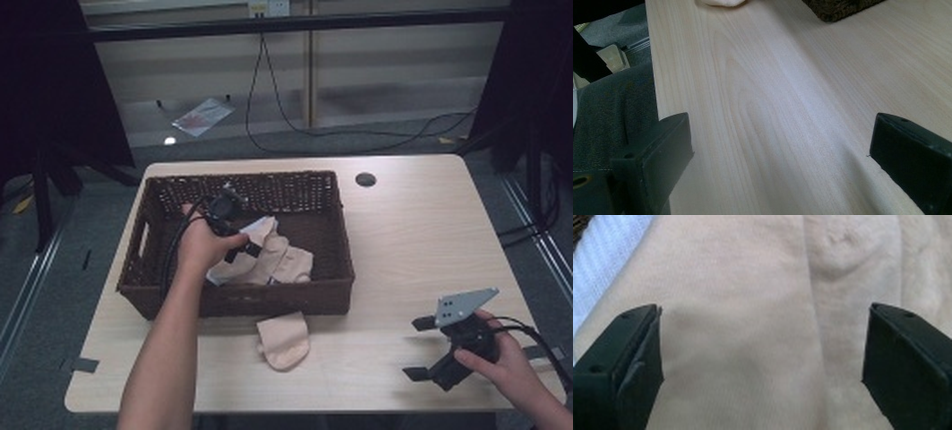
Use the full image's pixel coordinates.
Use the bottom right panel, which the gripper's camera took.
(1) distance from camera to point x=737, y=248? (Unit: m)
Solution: Around 0.116 metres.
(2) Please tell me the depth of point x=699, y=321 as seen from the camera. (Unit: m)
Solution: Around 0.117 metres.
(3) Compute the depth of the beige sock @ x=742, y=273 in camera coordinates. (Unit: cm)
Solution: Around 11.7 centimetres.
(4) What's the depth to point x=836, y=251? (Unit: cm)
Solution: Around 13.2 centimetres.
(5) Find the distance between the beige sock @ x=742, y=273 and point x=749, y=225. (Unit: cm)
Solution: Around 1.5 centimetres.
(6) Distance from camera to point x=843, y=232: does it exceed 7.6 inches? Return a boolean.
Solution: False
